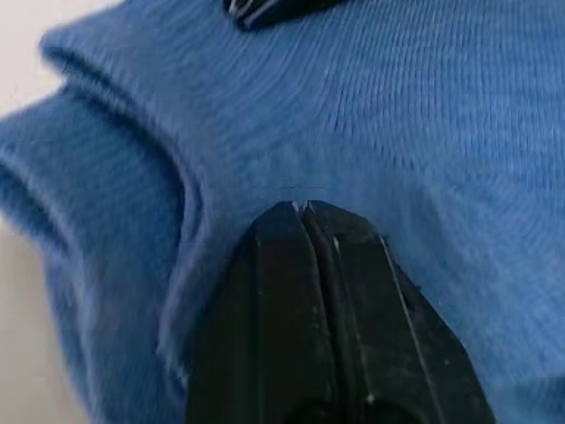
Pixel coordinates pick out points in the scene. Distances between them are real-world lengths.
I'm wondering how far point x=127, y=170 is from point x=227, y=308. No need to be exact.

1 inch.

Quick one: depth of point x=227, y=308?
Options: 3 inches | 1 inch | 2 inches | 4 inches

3 inches

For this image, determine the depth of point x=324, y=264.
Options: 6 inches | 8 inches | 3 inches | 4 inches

3 inches

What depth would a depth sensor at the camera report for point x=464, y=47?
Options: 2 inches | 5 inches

5 inches

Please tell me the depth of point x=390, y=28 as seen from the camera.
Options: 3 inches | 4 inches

4 inches

